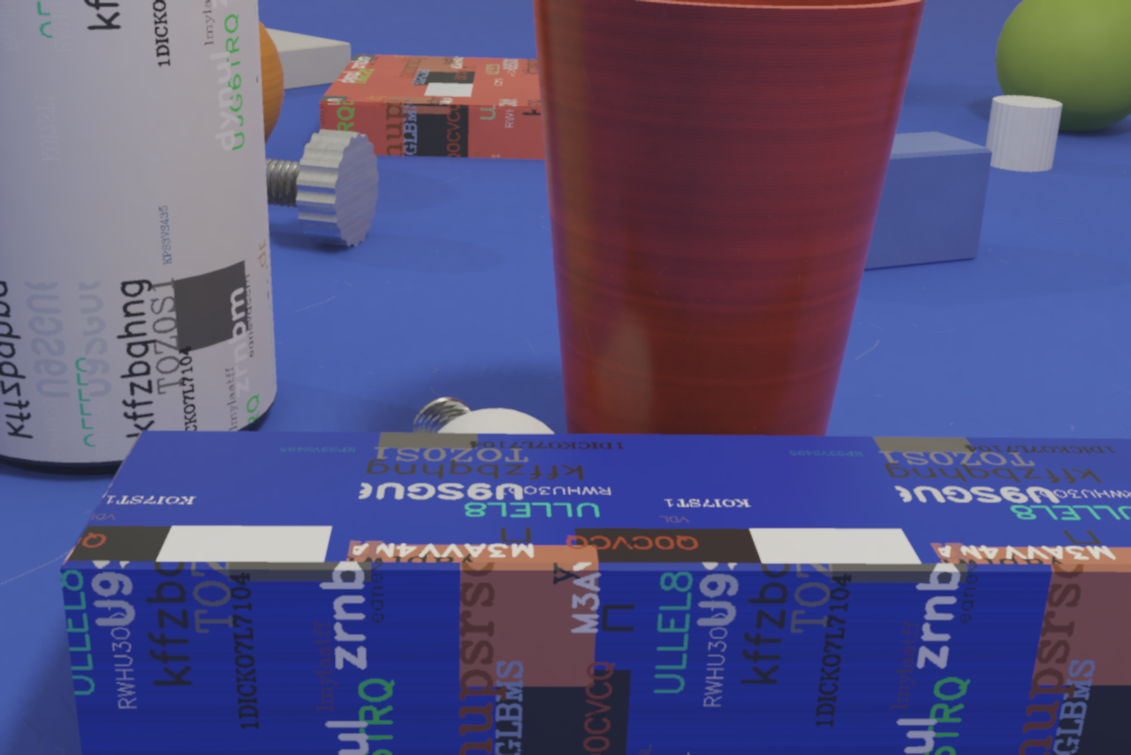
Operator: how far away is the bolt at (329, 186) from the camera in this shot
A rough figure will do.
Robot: 442 mm
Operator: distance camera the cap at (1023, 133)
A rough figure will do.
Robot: 604 mm
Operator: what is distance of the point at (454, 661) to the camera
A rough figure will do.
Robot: 196 mm
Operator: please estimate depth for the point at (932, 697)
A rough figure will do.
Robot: 202 mm
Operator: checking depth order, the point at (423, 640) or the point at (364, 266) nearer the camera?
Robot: the point at (423, 640)
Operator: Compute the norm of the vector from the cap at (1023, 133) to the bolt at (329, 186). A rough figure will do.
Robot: 326 mm
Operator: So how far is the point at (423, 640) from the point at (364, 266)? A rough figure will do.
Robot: 265 mm
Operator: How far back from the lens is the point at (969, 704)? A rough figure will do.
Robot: 203 mm
